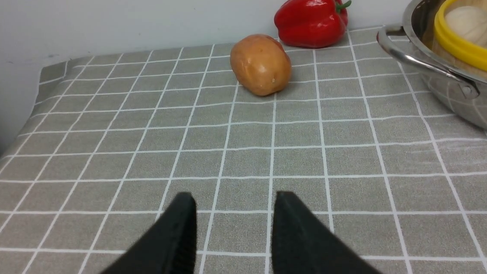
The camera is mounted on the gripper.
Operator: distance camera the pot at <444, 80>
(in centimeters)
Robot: Around 32.8 centimeters.
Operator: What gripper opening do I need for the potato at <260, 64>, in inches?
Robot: I'd estimate 2.4 inches.
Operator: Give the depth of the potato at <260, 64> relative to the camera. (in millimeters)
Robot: I'd estimate 410 millimeters.
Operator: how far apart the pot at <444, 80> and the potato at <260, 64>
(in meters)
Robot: That's roughly 0.170 meters.
